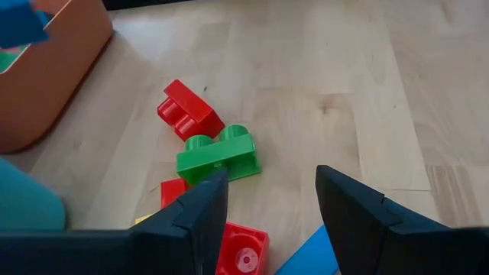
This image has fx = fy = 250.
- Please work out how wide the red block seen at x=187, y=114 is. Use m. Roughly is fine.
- 0.04 metres
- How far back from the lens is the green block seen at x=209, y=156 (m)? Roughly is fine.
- 0.19 metres
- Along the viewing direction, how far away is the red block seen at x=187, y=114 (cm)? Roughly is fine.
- 22 centimetres
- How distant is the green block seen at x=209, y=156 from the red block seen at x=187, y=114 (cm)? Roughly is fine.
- 5 centimetres
